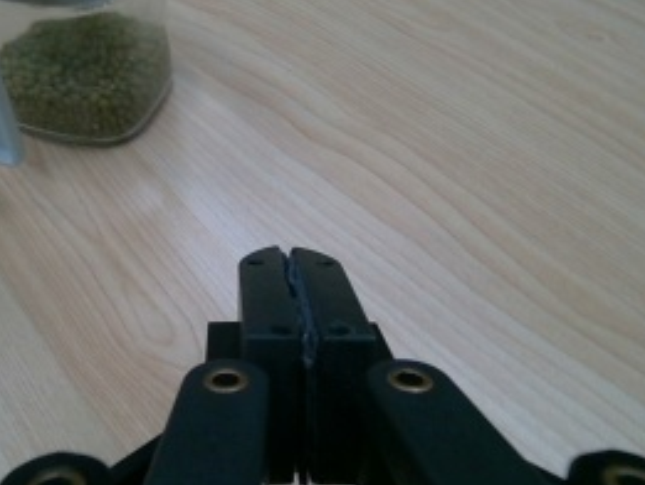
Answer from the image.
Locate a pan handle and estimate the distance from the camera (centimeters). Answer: I don't see a pan handle.
Where in the image do you see the jar, and how far from the camera (in centimeters)? Answer: 77,70, 20.6 centimeters
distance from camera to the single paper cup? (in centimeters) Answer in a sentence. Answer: There isn't a single paper cup in this view.
